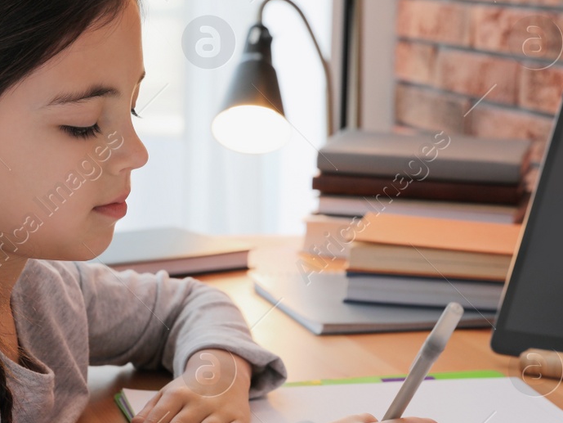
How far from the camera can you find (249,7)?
2022 mm

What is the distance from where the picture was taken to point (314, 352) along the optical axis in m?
1.13

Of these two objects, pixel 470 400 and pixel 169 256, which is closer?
pixel 470 400

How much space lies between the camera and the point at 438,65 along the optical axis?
1.99m

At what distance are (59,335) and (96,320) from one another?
9cm

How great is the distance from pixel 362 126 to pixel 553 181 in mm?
925

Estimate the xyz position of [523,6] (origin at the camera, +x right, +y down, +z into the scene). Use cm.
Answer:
(40, -34, 173)

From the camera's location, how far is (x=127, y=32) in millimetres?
880

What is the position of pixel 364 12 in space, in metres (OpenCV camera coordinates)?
(0.16, -0.39, 2.10)

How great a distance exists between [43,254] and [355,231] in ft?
1.69

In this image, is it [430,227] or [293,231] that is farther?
[293,231]

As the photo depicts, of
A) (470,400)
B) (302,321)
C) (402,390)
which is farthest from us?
(302,321)

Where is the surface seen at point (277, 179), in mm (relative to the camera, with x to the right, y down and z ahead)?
(-7, -63, 2121)

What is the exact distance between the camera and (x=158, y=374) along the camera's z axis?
110cm

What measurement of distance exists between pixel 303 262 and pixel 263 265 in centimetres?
5

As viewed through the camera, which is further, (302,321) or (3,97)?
(302,321)

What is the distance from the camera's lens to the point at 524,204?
140 centimetres

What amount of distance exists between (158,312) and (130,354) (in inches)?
2.0

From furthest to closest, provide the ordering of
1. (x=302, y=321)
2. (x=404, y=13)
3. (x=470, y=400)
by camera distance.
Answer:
(x=404, y=13) > (x=302, y=321) > (x=470, y=400)

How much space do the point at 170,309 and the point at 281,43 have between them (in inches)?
42.4

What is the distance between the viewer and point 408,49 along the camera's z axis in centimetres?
209

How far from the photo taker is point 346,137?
61.8 inches

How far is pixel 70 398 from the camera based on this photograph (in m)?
0.97
